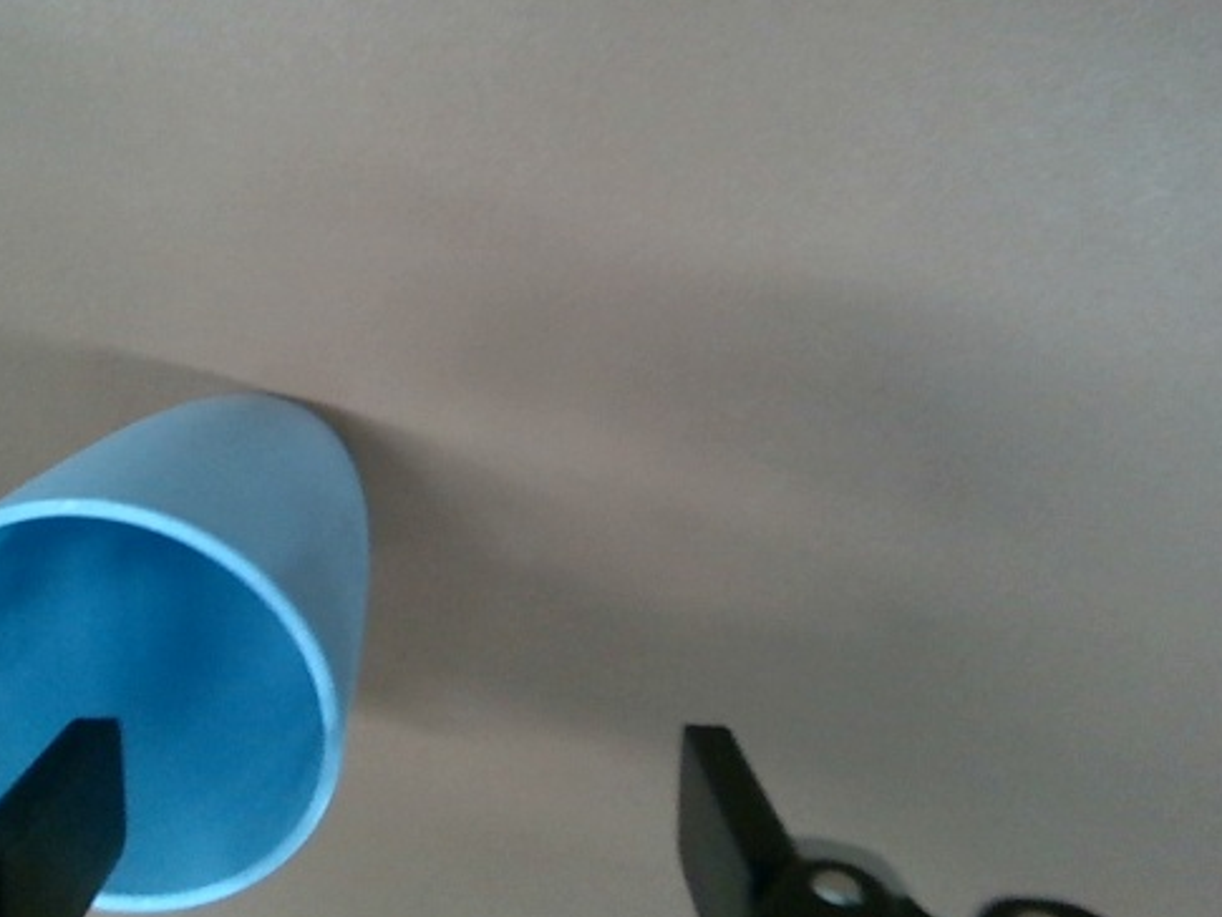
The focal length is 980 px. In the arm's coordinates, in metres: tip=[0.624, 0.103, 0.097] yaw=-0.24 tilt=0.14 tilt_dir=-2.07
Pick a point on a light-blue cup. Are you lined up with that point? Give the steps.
Light-blue cup: at (170, 585)
Going straight down, the gripper lands at: (444, 522)
Error right in the picture ≈ -0.069 m
Error up in the picture ≈ -0.009 m
Picture right, in the arm's axes = (cos(yaw), sin(yaw)) = (cos(-0.24), sin(-0.24)) = (0.971, -0.238)
Picture up, in the arm's axes = (-sin(yaw), cos(yaw)) = (0.238, 0.971)
Move = error right × picture right + error up × picture up = -0.069 × (0.971, -0.238) + (-0.009) × (0.238, 0.971) = (-0.069, 0.008) m
Target = tip + move = (0.624, 0.103) + (-0.069, 0.008) = (0.555, 0.111) m
Distance to move = √((-0.069)² + 0.008²) = 0.069 m
Lined up (within 0.02 m)? 0.069 ≥ 0.02, so no
